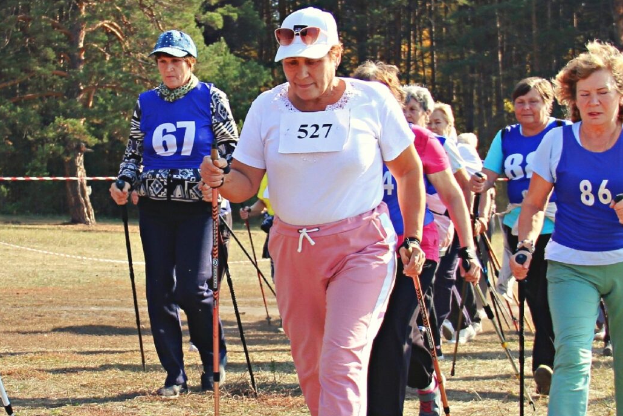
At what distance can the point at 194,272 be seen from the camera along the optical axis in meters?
7.76

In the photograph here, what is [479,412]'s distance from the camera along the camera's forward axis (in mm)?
7585

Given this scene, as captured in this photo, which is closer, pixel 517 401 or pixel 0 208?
pixel 517 401

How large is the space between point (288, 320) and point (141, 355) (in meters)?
4.36

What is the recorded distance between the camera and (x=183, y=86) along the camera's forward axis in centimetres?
790

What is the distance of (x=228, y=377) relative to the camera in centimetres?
879

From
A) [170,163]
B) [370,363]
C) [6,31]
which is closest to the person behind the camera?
[370,363]

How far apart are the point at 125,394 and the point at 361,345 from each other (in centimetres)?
328

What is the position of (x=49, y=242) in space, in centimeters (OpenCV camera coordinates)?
(-626, 81, 2843)

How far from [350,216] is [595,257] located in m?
1.36

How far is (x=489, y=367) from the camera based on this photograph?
31.8 feet

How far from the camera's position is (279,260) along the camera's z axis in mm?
5290

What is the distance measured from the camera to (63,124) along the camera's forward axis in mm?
32685

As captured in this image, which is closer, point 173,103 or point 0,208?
point 173,103

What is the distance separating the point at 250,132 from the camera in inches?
212

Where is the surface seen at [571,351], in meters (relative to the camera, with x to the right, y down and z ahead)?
(1.24, 0.68, 5.60)

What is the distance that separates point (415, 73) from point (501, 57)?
29.0 ft

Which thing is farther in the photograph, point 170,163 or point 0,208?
point 0,208

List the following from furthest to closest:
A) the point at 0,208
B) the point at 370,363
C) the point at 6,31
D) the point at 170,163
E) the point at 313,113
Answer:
the point at 0,208
the point at 6,31
the point at 170,163
the point at 370,363
the point at 313,113

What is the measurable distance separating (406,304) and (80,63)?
30.1m

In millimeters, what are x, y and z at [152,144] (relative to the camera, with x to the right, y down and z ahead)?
(-1055, -425, 7845)

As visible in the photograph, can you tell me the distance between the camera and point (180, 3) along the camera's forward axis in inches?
1356

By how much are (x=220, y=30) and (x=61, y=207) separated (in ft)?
38.7
